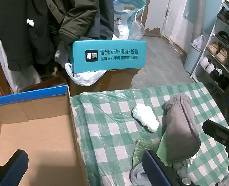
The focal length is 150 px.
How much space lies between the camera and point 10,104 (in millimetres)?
281

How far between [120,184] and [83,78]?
43.5 centimetres

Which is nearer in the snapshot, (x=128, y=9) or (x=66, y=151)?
(x=66, y=151)

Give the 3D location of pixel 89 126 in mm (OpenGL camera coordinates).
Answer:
(-62, -86, -357)

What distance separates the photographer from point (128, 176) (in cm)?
30.2

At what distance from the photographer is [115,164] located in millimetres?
313

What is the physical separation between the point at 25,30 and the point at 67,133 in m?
0.44

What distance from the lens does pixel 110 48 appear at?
593 mm

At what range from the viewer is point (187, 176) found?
1.052 feet

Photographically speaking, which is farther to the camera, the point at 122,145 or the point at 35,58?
the point at 35,58

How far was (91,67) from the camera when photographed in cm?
59.7

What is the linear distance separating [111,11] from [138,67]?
301 millimetres

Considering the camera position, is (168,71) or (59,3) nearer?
(59,3)

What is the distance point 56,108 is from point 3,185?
1.020ft

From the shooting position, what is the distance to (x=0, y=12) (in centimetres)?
36.4

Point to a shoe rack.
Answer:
[226,45]

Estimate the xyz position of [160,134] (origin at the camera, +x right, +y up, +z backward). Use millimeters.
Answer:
(144, -120, -414)

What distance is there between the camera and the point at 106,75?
0.67m
